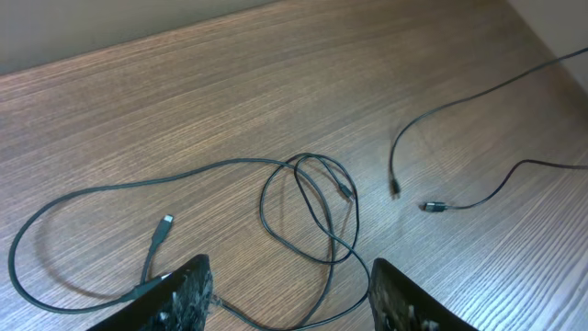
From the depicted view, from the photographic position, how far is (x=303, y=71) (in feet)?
1.475

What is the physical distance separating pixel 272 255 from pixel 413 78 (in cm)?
38.4

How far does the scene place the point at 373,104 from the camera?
0.468 meters

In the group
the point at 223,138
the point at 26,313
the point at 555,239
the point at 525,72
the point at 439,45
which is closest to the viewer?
the point at 26,313

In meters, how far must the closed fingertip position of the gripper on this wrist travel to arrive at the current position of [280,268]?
0.262

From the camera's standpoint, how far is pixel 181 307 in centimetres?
7.1

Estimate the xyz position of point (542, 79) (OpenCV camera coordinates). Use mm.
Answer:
(531, -186, 630)

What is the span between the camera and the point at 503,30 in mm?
649

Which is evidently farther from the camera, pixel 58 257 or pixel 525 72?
pixel 525 72

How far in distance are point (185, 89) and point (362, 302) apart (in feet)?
1.136

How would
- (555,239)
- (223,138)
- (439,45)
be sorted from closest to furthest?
(223,138)
(555,239)
(439,45)

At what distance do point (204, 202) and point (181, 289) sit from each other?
0.283 meters

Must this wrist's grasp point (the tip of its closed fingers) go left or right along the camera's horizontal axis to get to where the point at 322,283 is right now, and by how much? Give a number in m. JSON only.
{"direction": "right", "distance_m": 0.035}

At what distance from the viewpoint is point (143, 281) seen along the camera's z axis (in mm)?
299

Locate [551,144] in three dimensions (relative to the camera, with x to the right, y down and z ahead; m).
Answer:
(0.492, -0.041, 0.563)

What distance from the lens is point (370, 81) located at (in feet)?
1.584

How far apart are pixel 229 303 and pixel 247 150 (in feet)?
0.588

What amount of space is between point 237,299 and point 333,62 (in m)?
0.365

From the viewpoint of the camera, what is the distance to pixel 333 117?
438 mm

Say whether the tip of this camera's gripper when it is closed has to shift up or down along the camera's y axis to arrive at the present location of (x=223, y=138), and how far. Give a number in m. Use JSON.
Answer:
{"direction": "up", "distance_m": 0.069}

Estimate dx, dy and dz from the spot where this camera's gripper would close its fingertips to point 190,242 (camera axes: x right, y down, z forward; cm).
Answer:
(-11.3, 4.9, 23.0)

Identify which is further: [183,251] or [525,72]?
[525,72]

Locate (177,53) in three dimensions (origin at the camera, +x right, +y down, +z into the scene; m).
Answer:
(-0.157, -0.151, 0.398)

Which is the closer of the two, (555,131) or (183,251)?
(183,251)

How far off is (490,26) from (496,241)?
0.477 metres

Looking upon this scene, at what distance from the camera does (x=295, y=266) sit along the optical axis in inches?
13.73

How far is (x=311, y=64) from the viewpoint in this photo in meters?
0.459
